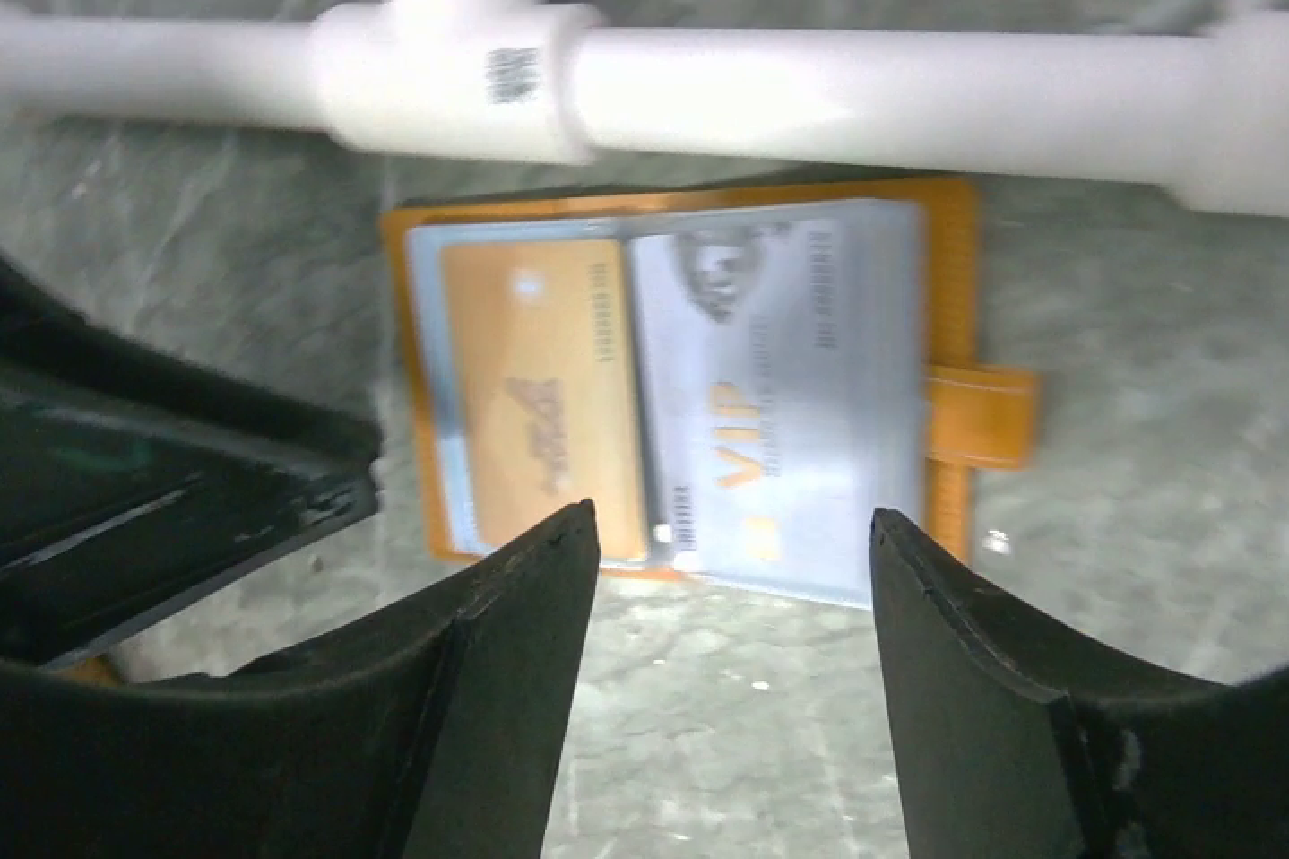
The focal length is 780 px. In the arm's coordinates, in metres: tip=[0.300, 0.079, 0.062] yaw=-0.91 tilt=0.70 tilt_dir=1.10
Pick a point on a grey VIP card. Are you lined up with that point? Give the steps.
Grey VIP card: pixel (784, 409)
Spot straight below the gripper: (795, 462)
Error right in the image ≈ -0.002 m
Error up in the image ≈ 0.013 m
Image right, in the arm's axes = (cos(yaw), sin(yaw)) = (cos(-0.91), sin(-0.91)) = (0.614, -0.790)
Image up, in the arm's axes = (-sin(yaw), cos(yaw)) = (0.790, 0.614)
Move = error right × image right + error up × image up = -0.002 × (0.614, -0.790) + 0.013 × (0.790, 0.614) = (0.009, 0.010) m
New position = tip + move = (0.300, 0.079) + (0.009, 0.010) = (0.309, 0.089) m
Length of the move = √(0.009² + 0.010²) = 0.013 m
Lined up (within 0.02 m)? 0.013 < 0.02, so yes
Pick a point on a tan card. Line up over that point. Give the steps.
Tan card: pixel (533, 393)
Spot straight below the gripper: (795, 462)
Error right in the image ≈ -0.073 m
Error up in the image ≈ 0.012 m
Image right, in the arm's axes = (cos(yaw), sin(yaw)) = (cos(-0.91), sin(-0.91)) = (0.614, -0.790)
Image up, in the arm's axes = (-sin(yaw), cos(yaw)) = (0.790, 0.614)
Move = error right × image right + error up × image up = -0.073 × (0.614, -0.790) + 0.012 × (0.790, 0.614) = (-0.035, 0.065) m
New position = tip + move = (0.300, 0.079) + (-0.035, 0.065) = (0.265, 0.144) m
Length of the move = √((-0.035)² + 0.065²) = 0.074 m
Lined up already (within 0.02 m)? 0.074 ≥ 0.02, so no
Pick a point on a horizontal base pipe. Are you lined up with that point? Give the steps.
Horizontal base pipe: pixel (882, 79)
Spot straight below the gripper: (795, 462)
Error right in the image ≈ 0.021 m
Error up in the image ≈ 0.082 m
Image right, in the arm's axes = (cos(yaw), sin(yaw)) = (cos(-0.91), sin(-0.91)) = (0.614, -0.790)
Image up, in the arm's axes = (-sin(yaw), cos(yaw)) = (0.790, 0.614)
Move = error right × image right + error up × image up = 0.021 × (0.614, -0.790) + 0.082 × (0.790, 0.614) = (0.078, 0.034) m
New position = tip + move = (0.300, 0.079) + (0.078, 0.034) = (0.378, 0.113) m
Length of the move = √(0.078² + 0.034²) = 0.085 m
Lined up (within 0.02 m)? 0.085 ≥ 0.02, so no
